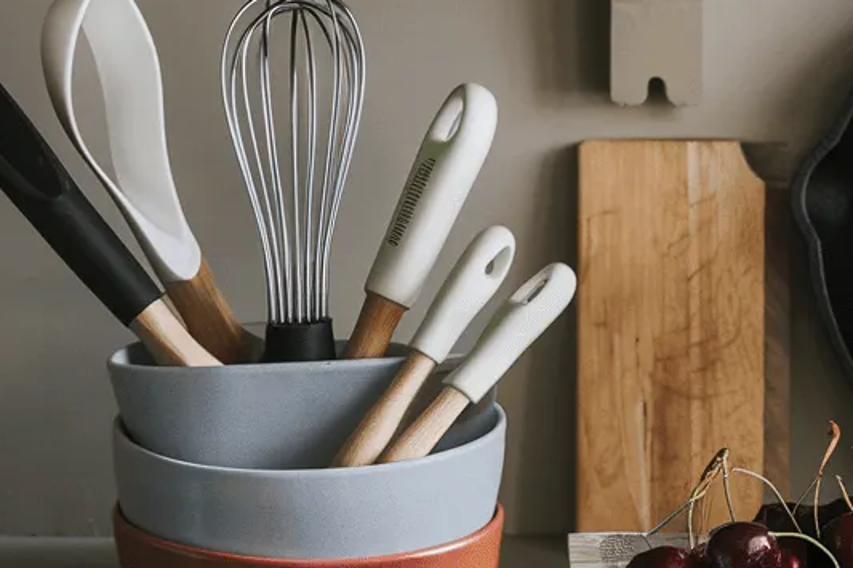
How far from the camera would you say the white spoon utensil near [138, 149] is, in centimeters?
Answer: around 154.1cm
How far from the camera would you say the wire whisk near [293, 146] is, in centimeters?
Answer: around 158.6cm
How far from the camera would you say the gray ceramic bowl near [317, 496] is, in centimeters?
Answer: around 147.7cm
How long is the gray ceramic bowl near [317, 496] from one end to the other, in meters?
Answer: around 0.162m
